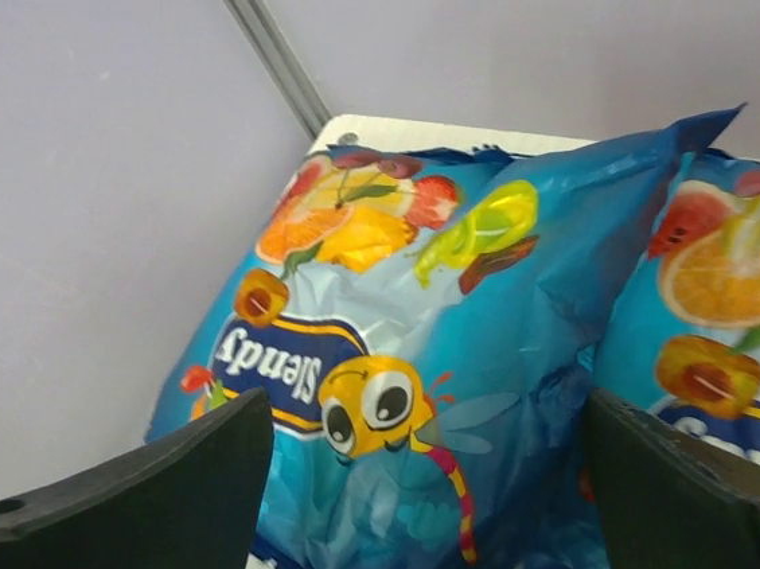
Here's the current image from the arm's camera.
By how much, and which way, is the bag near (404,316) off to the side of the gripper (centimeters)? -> 0.7 cm left
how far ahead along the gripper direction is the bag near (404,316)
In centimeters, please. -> 4.5 cm
